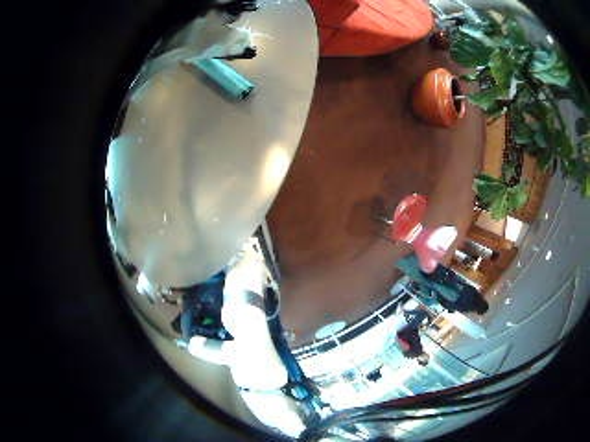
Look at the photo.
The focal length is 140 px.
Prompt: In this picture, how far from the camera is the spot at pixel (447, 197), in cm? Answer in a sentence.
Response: The scene depth at the spot at pixel (447, 197) is 248 cm.

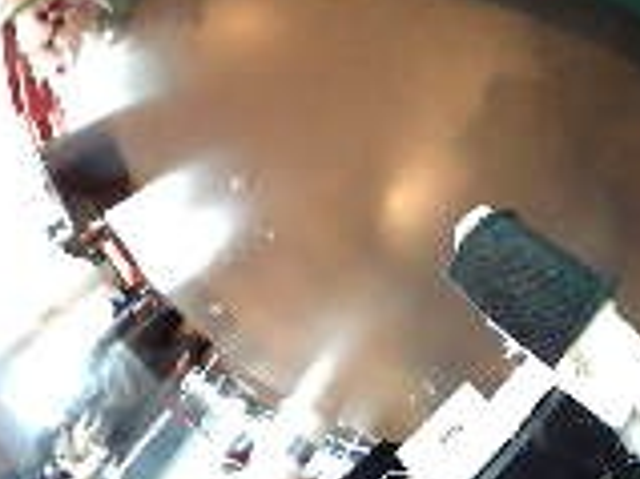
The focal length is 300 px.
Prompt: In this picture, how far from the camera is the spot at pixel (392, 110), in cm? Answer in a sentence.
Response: The scene depth at the spot at pixel (392, 110) is 12 cm.

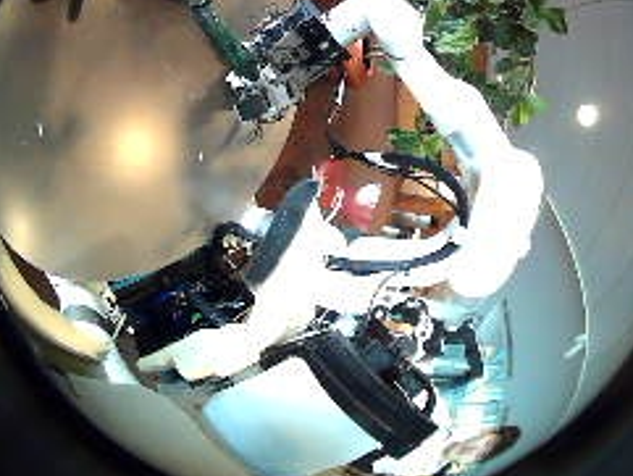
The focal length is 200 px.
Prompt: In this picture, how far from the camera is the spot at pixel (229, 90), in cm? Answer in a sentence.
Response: The scene depth at the spot at pixel (229, 90) is 31 cm.

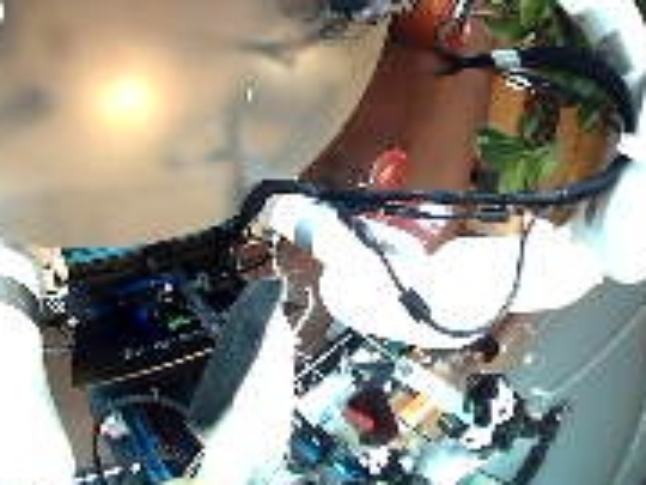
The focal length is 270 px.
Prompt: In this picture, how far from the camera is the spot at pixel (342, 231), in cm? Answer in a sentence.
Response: The scene depth at the spot at pixel (342, 231) is 41 cm.

